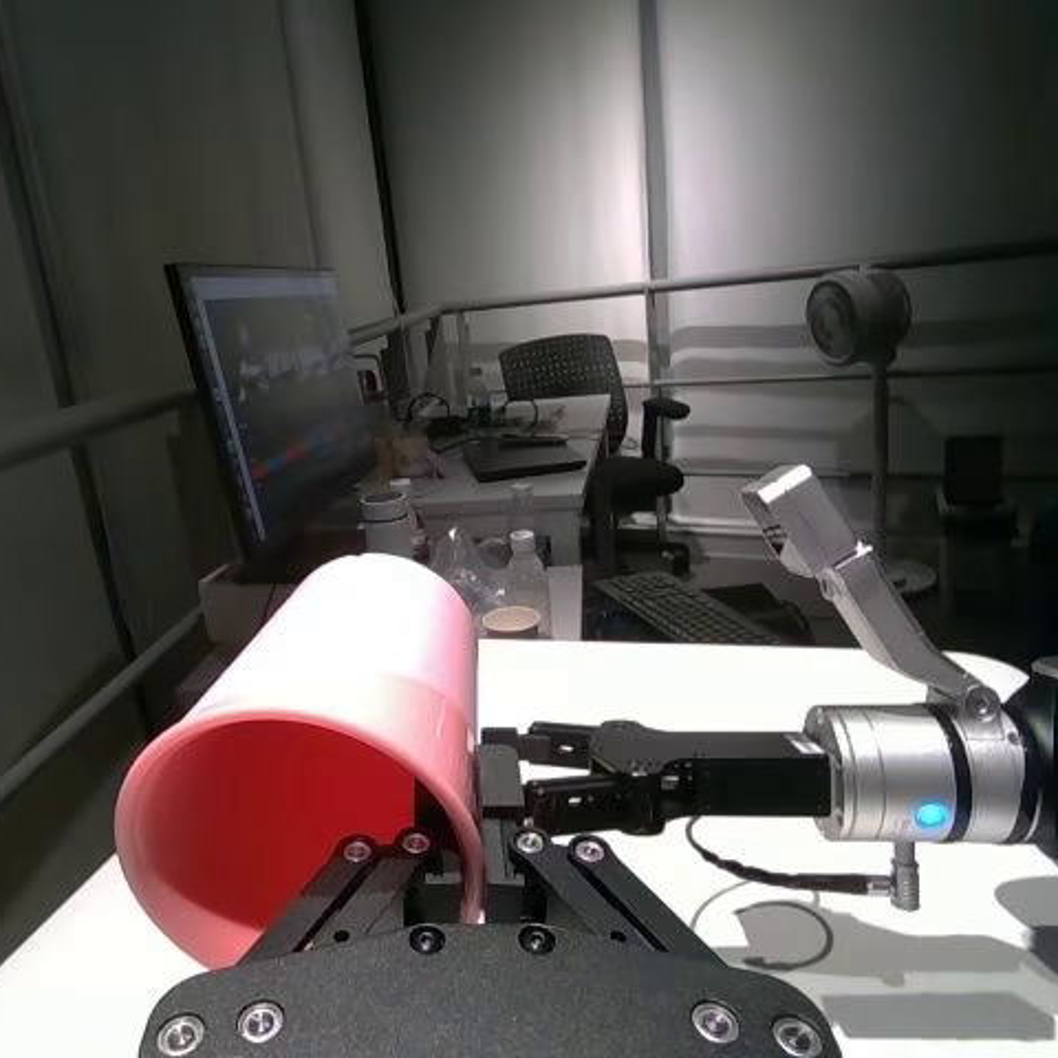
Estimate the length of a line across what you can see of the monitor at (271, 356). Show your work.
Physical span ≈ 36.5 cm
Endpoints: (249, 269), (313, 516)
Span in the image = √((313 − 249)² + (516 − 269)²) = 255 px
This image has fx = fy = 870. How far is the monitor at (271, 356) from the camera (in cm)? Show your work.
Distance = focal length × physical span / span in the image = 870 × 36.5 / 255 = 124.5 cm
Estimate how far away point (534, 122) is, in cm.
301.2
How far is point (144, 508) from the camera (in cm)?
155.7
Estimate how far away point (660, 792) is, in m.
0.34
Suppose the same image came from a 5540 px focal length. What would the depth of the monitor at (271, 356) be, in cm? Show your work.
Distance = focal length × physical span / span in the image = 5540 × 36.5 / 255 = 793.0 cm
